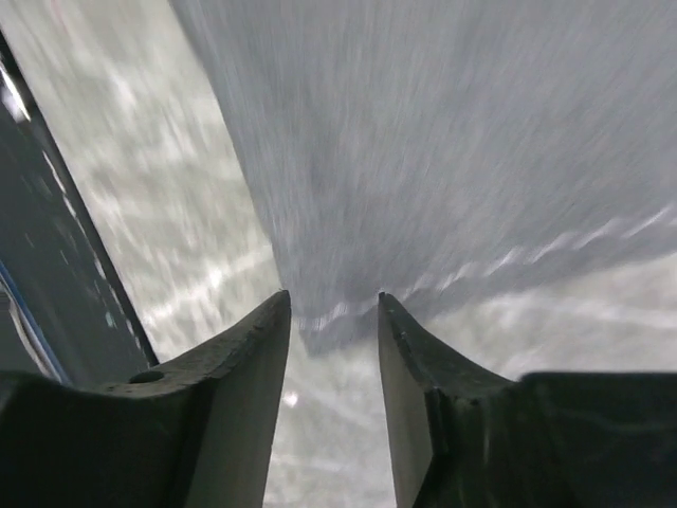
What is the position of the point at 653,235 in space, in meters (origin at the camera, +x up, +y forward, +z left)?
(0.008, 0.202, -0.150)

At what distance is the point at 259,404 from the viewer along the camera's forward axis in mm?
104

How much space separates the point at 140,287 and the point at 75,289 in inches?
1.60

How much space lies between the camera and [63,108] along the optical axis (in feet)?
0.707

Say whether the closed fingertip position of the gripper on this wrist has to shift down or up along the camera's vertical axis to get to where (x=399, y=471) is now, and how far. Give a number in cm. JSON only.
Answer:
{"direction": "down", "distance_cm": 3.1}

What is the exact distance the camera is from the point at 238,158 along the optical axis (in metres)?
0.213

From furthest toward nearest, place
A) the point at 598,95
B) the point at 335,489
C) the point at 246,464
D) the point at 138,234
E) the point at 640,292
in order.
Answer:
the point at 335,489 → the point at 138,234 → the point at 640,292 → the point at 598,95 → the point at 246,464

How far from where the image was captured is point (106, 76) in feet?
0.683

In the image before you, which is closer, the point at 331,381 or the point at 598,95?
the point at 598,95

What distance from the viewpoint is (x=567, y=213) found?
202mm

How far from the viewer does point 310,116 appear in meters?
0.202

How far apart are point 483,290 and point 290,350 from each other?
0.375 feet

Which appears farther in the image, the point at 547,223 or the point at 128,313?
the point at 128,313

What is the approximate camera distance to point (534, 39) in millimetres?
181

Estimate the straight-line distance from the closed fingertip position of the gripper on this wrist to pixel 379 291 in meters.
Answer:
0.077

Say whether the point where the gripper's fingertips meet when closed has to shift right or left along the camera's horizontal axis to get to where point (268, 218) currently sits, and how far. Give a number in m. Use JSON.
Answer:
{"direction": "left", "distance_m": 0.036}

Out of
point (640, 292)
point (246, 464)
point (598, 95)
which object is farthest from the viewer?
point (640, 292)

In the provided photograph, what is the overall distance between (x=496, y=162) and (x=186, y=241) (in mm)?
167

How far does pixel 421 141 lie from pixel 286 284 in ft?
0.341

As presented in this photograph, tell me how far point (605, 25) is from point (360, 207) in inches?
5.23

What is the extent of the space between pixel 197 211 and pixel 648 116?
0.735 ft

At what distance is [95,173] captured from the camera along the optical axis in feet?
0.735

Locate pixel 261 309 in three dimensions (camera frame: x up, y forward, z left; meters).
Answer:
(-0.017, 0.124, 0.025)

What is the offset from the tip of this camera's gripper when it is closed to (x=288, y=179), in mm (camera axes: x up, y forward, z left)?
(55, 64, 25)

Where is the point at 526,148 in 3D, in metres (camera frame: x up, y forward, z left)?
(0.048, 0.194, -0.084)

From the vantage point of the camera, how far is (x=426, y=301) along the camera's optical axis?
0.223 meters

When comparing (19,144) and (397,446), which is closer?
(397,446)
